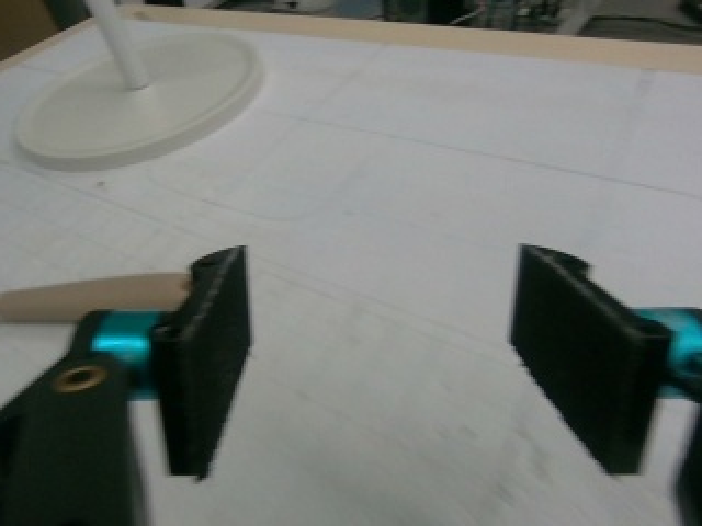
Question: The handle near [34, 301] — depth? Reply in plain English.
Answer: It's about 23 centimeters away.

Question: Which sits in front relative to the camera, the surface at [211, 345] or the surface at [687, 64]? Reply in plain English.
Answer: I'd say the surface at [211, 345].

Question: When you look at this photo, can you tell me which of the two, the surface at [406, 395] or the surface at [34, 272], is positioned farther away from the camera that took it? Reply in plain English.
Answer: The surface at [34, 272] lies farther out.

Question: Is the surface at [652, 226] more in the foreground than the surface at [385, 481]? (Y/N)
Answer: N.

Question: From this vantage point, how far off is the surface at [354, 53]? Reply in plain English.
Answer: Looks like 41 centimeters.

